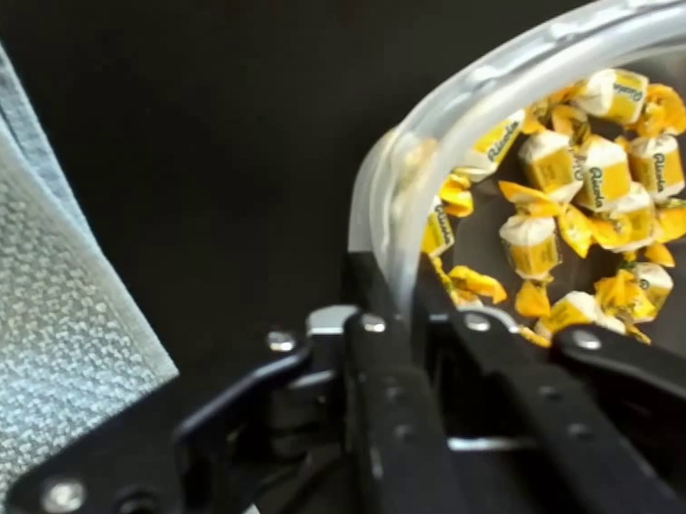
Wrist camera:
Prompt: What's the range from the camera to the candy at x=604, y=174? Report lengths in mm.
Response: 210 millimetres.

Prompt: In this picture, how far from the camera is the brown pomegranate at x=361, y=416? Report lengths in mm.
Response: I can't tell, because I don't see any brown pomegranate.

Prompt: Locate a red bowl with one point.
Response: This photo doesn't show any red bowl.

